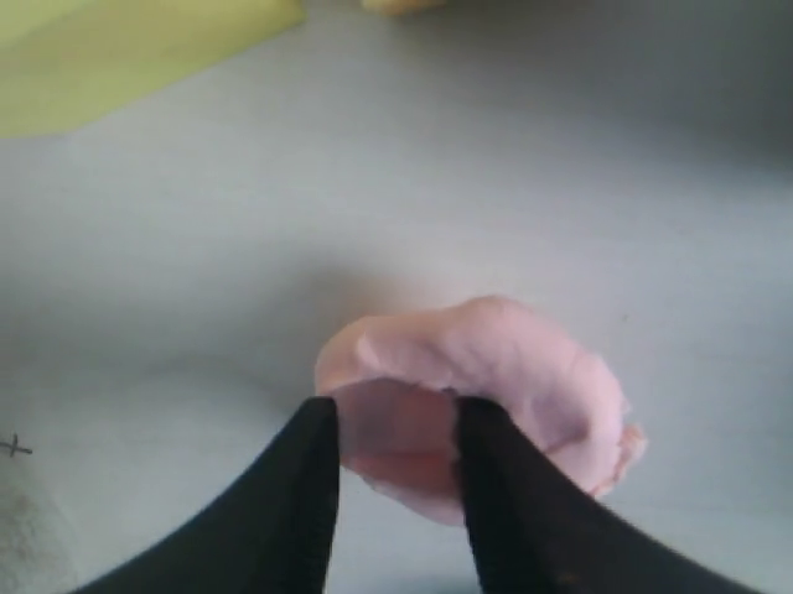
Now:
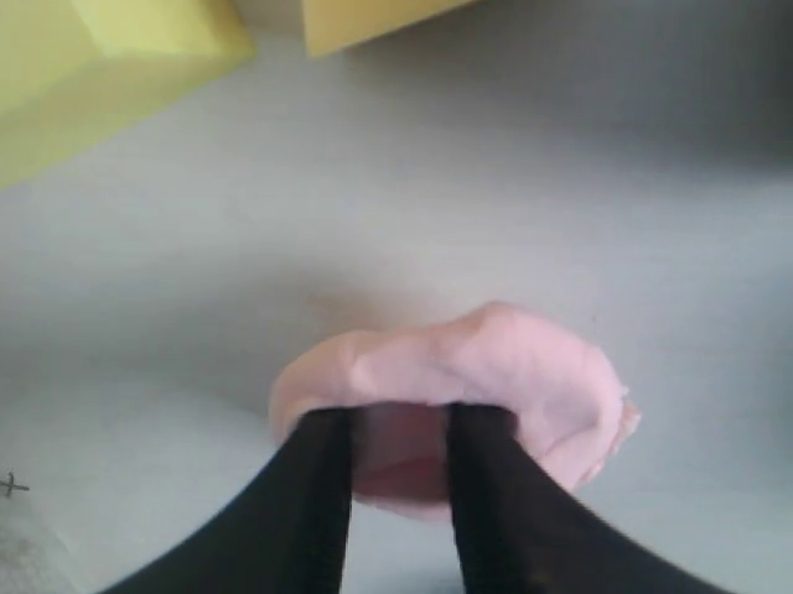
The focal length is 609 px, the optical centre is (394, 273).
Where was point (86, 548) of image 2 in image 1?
[84, 518]
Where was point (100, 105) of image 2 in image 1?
[158, 36]
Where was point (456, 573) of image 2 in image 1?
[463, 576]
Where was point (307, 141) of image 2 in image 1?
[351, 109]
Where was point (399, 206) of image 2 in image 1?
[437, 181]
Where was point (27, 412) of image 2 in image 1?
[42, 369]
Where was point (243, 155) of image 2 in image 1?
[286, 119]
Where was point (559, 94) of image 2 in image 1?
[609, 78]
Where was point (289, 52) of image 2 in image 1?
[342, 18]
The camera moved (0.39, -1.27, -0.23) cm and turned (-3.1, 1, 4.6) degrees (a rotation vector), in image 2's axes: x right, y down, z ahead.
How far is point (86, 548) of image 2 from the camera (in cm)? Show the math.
In image 1: (84, 518)
Lens distortion: small
Without the rotation = (84, 518) rotated by (3.1, -1, -4.6) degrees = (96, 506)
Disparity in y = 506 - 548 = -42 px
Pixels from centre = 506 - 273 = 233 px
Depth = (focal length · move down - pixels from centre · move ahead) / disparity = (609 · (-1.27) - 233 · (-0.23)) / (-42) = (-773.43 - (-53.59)) / (-42) = -719.84 / (-42) = 17.1 cm
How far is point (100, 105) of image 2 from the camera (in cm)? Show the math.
In image 1: (158, 36)
Lens distortion: small
Without the rotation = (158, 36) rotated by (3.1, -1, -4.6) degrees = (120, 16)
Disparity in y = 16 - 105 = -89 px
Pixels from centre = 16 - 273 = -257 px
Depth = (focal length · move down - pixels from centre · move ahead) / disparity = (609 · (-1.27) - (-257) · (-0.23)) / (-89) = (-773.43 - 59.11) / (-89) = -832.54 / (-89) = 9.4 cm
